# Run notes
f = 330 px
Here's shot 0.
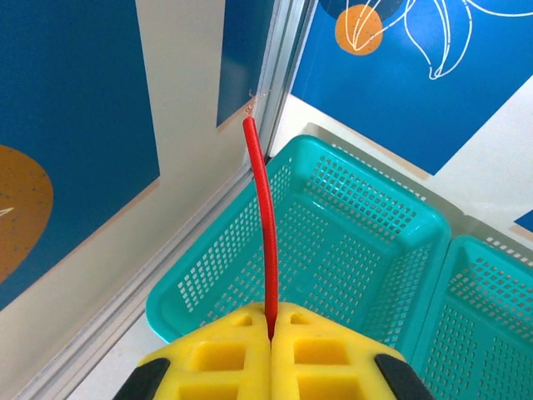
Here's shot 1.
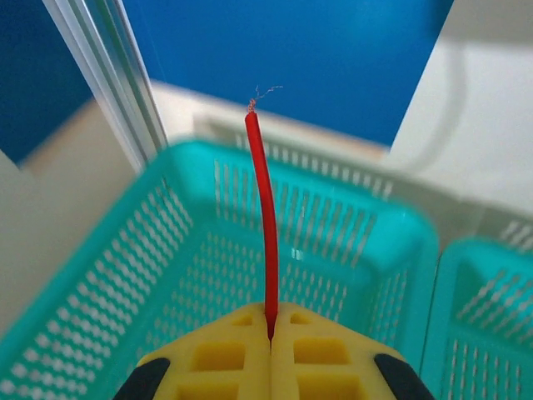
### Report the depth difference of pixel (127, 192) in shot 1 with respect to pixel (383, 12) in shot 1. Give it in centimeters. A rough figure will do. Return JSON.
{"estimate_cm": 9}

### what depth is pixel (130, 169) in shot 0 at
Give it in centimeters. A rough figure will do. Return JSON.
{"estimate_cm": 33}

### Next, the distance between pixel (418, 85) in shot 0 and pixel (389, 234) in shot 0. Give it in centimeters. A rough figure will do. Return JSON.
{"estimate_cm": 23}

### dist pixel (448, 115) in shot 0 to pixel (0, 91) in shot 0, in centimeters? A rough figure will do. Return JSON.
{"estimate_cm": 44}

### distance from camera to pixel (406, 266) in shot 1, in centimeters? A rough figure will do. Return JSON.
{"estimate_cm": 27}

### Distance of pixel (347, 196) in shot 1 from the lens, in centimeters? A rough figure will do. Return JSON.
{"estimate_cm": 29}

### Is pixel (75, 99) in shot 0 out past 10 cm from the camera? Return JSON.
{"estimate": true}

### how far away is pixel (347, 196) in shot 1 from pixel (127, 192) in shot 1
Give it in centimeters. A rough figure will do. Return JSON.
{"estimate_cm": 20}

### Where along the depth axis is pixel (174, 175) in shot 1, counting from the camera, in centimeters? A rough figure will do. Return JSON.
{"estimate_cm": 33}

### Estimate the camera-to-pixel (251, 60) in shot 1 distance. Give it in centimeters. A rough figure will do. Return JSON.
{"estimate_cm": 27}

